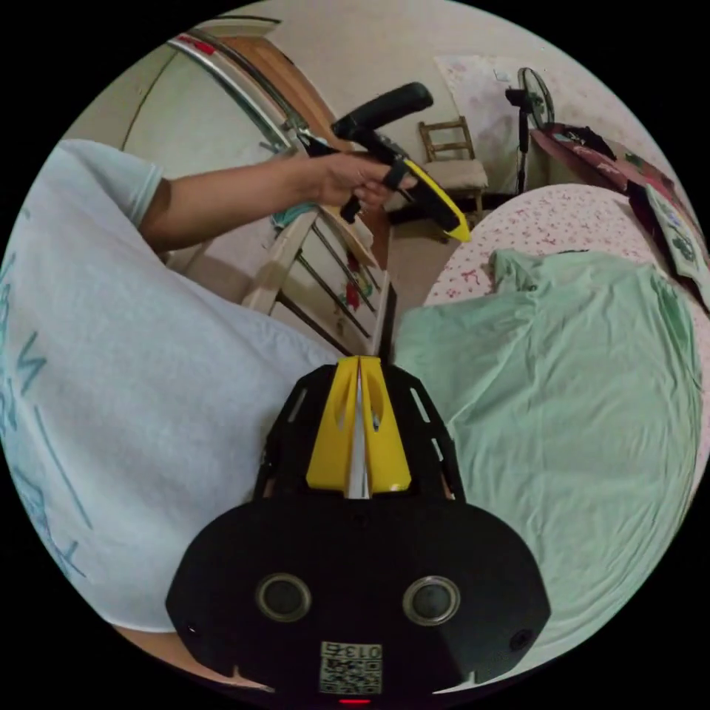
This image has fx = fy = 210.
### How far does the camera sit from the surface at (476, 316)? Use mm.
259mm

